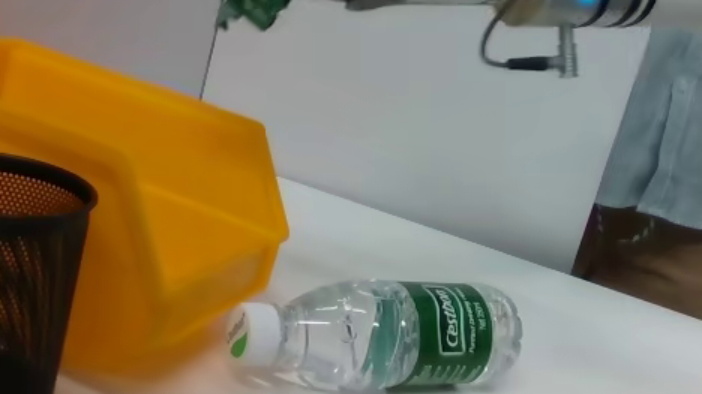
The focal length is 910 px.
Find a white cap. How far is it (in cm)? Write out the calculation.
Pixel: (254, 325)
Endpoints: (254, 303), (254, 366)
Apparent size = 366 − 303 = 63 px
Physical size ≈ 3.2 cm
Depth = focal length × physical size / apparent size = 910 × 3.2 / 63 = 46.2 cm
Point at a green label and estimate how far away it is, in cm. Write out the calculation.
Pixel: (455, 310)
Endpoints: (446, 284), (447, 383)
Apparent size = √((447 − 446)² + (383 − 284)²) = 99 px
Physical size ≈ 5.7 cm
Depth = focal length × physical size / apparent size = 910 × 5.7 / 99 = 52.4 cm
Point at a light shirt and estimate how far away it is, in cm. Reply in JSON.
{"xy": [690, 156], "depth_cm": 101.7}
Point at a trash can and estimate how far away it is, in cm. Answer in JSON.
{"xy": [5, 333], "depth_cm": 37.6}
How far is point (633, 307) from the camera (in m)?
0.82
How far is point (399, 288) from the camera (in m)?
0.53
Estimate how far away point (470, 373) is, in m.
0.54
